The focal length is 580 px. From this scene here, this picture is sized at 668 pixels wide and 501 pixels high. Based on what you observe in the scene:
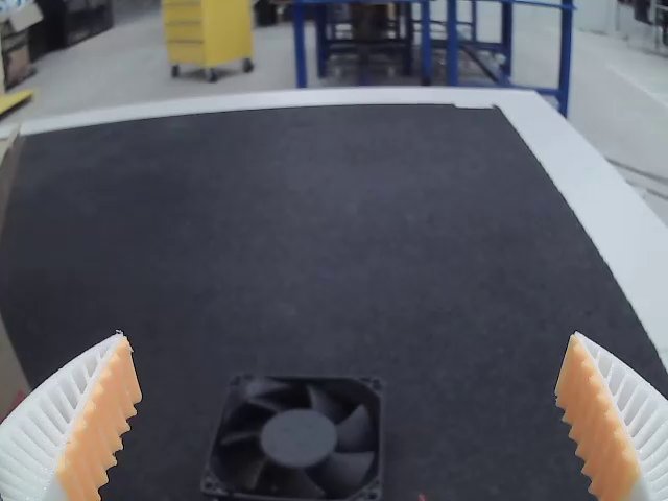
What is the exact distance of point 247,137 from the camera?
32.78 inches

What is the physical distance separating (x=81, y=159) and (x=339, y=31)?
3350mm

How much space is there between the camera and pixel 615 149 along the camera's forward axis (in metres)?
2.63

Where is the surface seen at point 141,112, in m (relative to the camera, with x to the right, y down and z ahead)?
(-0.390, -0.294, 1.026)

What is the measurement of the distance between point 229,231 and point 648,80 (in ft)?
15.45

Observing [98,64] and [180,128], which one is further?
[98,64]

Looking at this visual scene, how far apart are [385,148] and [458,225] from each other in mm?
237

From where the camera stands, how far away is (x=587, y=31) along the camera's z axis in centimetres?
534.8

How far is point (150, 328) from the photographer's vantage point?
440 mm

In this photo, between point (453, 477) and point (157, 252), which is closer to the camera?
point (453, 477)

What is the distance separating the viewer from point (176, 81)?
144.67 inches

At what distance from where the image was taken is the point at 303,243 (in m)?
0.55

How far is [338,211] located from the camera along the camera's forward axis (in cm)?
60.5

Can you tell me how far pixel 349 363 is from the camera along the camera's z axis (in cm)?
39.9

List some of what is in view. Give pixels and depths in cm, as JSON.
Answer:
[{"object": "fan", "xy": [293, 439], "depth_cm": 30.1}]

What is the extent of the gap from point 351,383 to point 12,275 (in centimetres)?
40.5

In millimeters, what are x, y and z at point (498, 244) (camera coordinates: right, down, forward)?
(149, -17, 532)

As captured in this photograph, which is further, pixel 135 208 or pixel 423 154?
pixel 423 154
